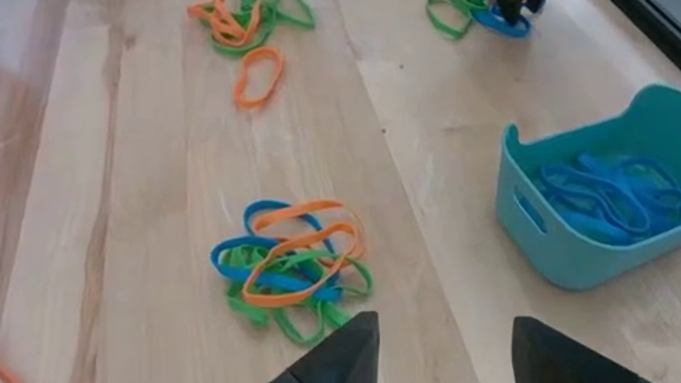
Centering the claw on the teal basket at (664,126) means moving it 17.0 centimetres right and 2.4 centimetres up.
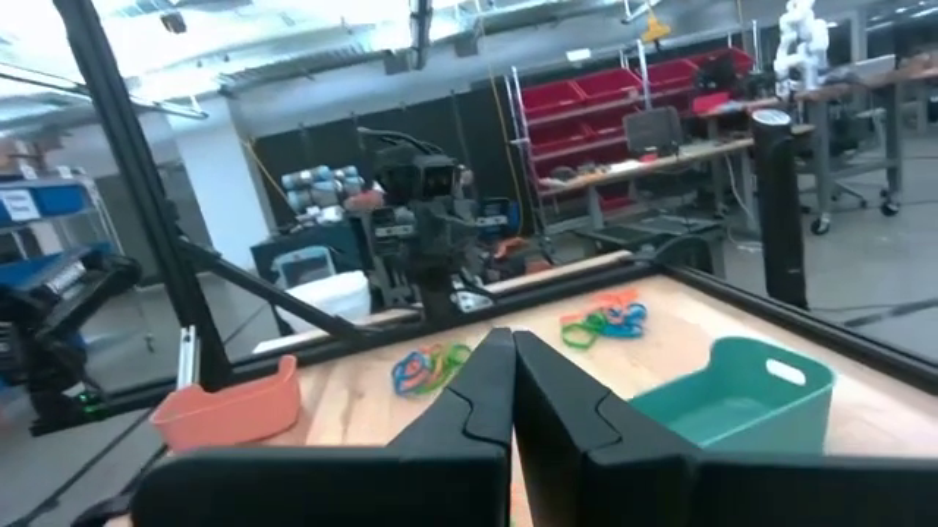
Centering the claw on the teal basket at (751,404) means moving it 22.3 centimetres right and 19.1 centimetres down.
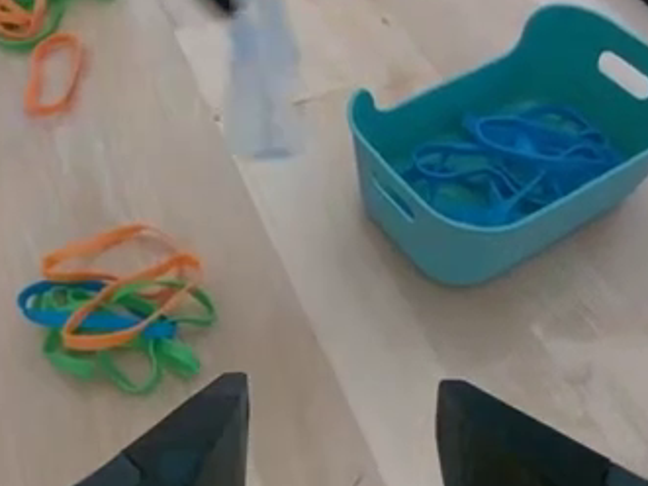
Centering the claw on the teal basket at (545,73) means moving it 13.1 centimetres right and 4.6 centimetres up.
